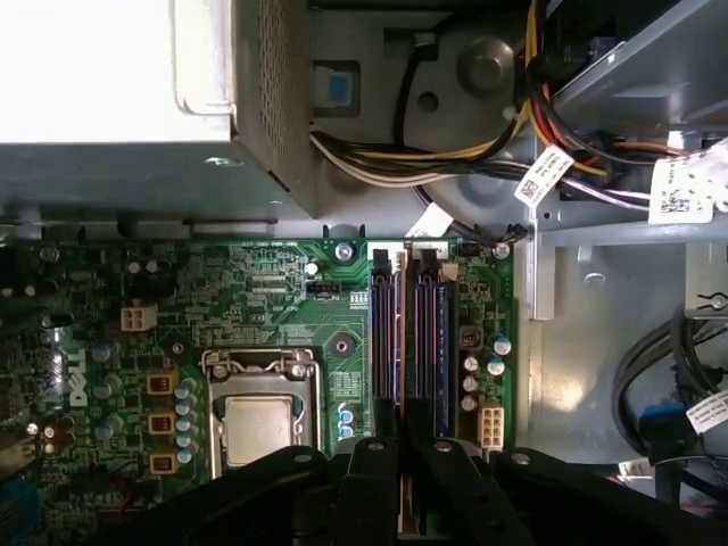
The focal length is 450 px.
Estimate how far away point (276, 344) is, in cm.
20.7
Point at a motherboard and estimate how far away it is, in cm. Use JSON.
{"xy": [163, 364], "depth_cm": 20.4}
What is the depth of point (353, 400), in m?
0.21
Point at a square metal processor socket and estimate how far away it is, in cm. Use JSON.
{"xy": [258, 421], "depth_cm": 20.4}
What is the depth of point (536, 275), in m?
0.21
